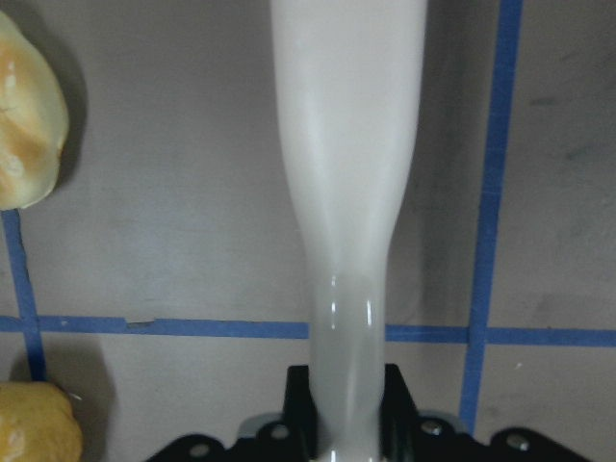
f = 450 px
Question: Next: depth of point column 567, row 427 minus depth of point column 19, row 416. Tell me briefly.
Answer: 3.5 centimeters behind.

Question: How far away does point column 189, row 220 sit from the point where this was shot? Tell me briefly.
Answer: Maybe 22.6 centimeters.

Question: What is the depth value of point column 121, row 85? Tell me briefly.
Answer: Approximately 20.9 centimeters.

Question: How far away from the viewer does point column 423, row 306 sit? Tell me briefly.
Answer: Close to 23.3 centimeters.

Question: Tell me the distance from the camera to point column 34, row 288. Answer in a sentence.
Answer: Point column 34, row 288 sits about 24.0 centimeters away.

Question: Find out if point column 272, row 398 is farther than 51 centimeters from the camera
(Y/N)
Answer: N

